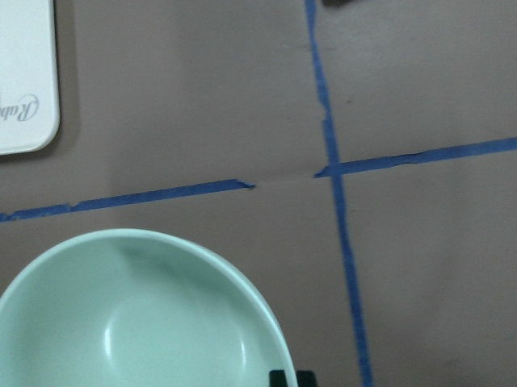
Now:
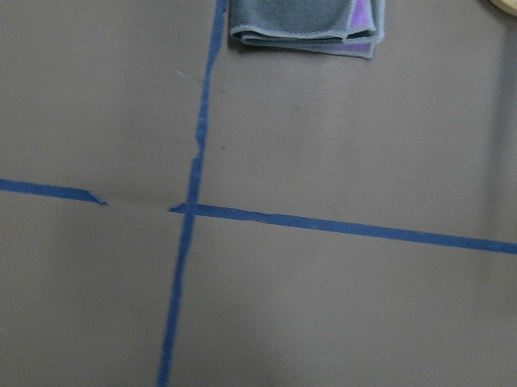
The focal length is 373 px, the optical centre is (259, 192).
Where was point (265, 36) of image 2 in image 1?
out of view
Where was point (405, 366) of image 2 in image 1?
out of view
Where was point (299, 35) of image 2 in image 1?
out of view
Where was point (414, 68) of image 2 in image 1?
out of view
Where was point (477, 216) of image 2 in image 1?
out of view
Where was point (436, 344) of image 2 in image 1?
out of view
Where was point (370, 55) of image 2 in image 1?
out of view
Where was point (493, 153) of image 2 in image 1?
out of view
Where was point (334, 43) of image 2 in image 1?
out of view
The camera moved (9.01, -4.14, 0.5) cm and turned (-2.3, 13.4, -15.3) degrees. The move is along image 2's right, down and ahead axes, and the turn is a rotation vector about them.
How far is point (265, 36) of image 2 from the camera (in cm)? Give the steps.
In image 1: out of view, so can't triangulate
Depth by eye ≈ 31.3 cm
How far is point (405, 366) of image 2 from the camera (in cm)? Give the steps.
In image 1: out of view, so can't triangulate
Depth by eye ≈ 33.9 cm
